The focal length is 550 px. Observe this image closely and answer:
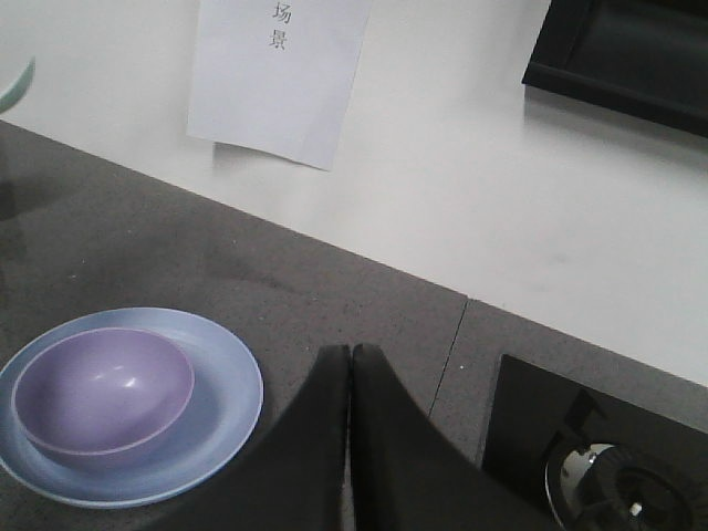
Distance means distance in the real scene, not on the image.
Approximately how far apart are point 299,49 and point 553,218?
1.209 ft

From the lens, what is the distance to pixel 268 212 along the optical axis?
806 mm

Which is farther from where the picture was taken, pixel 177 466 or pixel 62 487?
pixel 177 466

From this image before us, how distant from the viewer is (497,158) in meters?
0.653

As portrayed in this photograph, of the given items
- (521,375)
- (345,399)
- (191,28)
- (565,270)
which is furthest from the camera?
(191,28)

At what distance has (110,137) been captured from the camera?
33.54 inches

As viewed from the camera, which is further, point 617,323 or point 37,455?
point 617,323

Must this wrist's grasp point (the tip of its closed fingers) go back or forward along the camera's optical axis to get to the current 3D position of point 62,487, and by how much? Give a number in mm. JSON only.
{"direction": "forward", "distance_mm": 276}

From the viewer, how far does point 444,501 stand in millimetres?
64

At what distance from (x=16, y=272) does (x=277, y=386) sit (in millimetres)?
320

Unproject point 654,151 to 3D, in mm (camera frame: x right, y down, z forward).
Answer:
(317, -102, 589)

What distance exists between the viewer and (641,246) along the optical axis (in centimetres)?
63.4

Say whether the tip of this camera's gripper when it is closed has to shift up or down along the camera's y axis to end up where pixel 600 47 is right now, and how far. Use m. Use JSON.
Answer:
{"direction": "up", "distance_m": 0.223}

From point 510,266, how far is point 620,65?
10.62 inches

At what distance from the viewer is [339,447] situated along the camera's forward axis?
0.078 meters

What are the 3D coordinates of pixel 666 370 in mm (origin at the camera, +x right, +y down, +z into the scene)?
(384, 152, 685)

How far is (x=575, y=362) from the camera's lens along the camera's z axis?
66.5cm

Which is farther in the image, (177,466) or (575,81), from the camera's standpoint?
(575,81)

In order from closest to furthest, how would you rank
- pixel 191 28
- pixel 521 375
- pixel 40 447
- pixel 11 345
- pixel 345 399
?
pixel 345 399 → pixel 40 447 → pixel 11 345 → pixel 521 375 → pixel 191 28

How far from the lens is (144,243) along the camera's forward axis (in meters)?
0.701

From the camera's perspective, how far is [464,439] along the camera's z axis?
0.531 m

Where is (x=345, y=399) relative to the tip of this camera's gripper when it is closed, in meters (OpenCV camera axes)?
(-0.002, -0.004, -0.028)

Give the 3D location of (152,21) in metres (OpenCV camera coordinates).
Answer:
(-0.275, -0.304, 0.744)

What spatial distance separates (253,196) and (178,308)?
0.244 m

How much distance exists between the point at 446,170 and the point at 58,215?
504 mm

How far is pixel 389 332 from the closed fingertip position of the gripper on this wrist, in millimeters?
534

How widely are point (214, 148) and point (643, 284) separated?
59.1 centimetres
